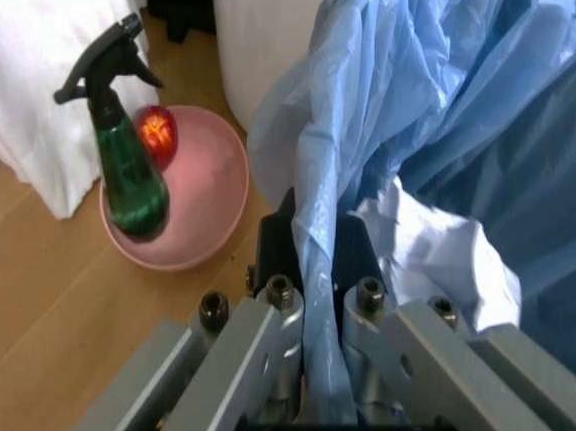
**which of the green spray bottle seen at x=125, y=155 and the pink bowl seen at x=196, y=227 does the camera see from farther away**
pink bowl

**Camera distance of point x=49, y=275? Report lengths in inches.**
16.9

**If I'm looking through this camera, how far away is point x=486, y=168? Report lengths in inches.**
8.6

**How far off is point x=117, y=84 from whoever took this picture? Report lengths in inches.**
16.0

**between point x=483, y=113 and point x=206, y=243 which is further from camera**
point x=206, y=243

